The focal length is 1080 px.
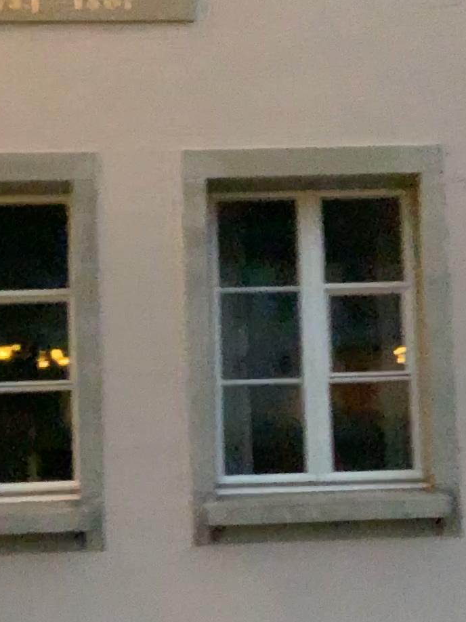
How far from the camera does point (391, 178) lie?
4.67 metres

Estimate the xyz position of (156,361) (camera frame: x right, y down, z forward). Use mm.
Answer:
(-305, 205, 4357)

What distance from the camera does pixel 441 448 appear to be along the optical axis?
172 inches

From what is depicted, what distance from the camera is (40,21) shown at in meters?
4.57

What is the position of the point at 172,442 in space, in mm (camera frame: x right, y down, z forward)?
(-242, 527, 4309)

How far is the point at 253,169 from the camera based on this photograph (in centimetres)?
453

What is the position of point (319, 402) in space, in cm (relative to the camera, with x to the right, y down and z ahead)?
(37, 39, 459)

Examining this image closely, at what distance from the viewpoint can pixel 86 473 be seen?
4350 mm

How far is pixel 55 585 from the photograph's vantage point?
423cm

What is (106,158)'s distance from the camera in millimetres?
4489

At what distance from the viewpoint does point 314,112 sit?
180 inches

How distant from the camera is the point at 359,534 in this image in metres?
4.32
